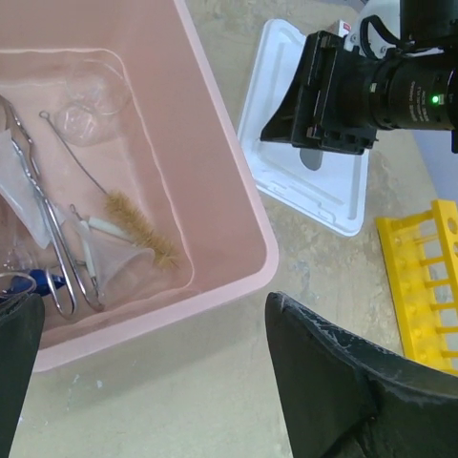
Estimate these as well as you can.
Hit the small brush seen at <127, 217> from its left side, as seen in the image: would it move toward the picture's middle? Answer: Yes
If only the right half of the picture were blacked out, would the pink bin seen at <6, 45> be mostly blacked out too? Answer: No
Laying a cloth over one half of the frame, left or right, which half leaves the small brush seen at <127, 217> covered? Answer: Left
